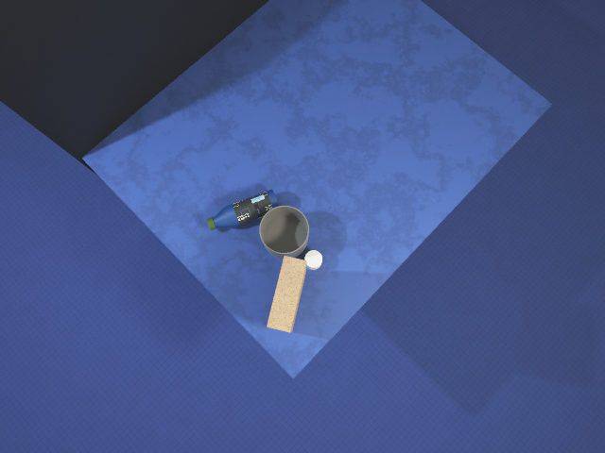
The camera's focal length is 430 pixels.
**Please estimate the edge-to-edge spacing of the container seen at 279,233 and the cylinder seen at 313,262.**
14 millimeters

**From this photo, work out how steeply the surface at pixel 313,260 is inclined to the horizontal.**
0°

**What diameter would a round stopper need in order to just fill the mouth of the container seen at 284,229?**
106 millimeters

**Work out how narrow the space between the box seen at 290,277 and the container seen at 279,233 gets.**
23 millimeters

